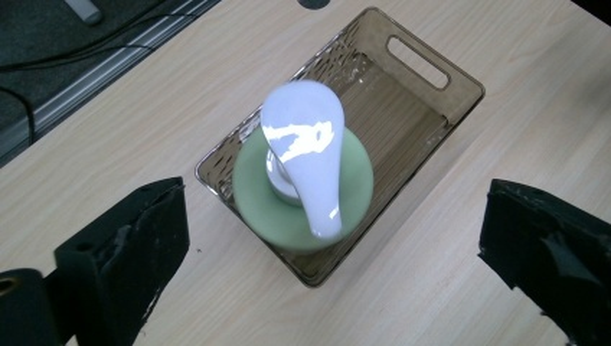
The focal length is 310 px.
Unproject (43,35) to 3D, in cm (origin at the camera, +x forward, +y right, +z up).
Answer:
(115.7, -97.5, 51.4)

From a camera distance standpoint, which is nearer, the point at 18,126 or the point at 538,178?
the point at 538,178

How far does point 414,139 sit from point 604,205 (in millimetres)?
230

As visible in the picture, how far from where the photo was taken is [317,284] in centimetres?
26.4

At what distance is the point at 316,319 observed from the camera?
0.326m

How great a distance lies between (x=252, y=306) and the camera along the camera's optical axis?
1.078ft

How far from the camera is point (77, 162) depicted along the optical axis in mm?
371

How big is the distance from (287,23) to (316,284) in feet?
1.121

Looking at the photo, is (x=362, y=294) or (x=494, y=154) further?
(x=494, y=154)

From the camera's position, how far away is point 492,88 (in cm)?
40.1

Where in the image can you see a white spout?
[303,185]

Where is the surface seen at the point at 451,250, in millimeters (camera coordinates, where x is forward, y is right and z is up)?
(346, 162, -85)

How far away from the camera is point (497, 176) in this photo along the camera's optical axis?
1.211ft

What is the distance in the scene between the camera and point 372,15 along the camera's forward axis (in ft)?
1.128

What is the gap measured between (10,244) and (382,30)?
1.571 feet

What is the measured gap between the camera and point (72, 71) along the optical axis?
1117 millimetres

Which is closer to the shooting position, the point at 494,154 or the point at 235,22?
the point at 494,154
